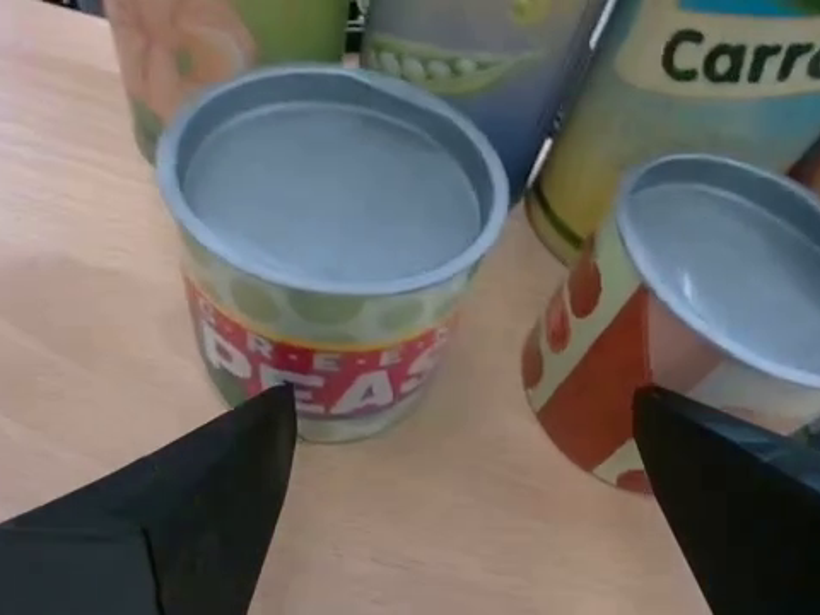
the grey-topped can at 332,178 width across	5.5 cm
the grey-topped can at 332,178 actual length	8.0 cm
the grey-topped can at 332,178 distance to camera	10.6 cm
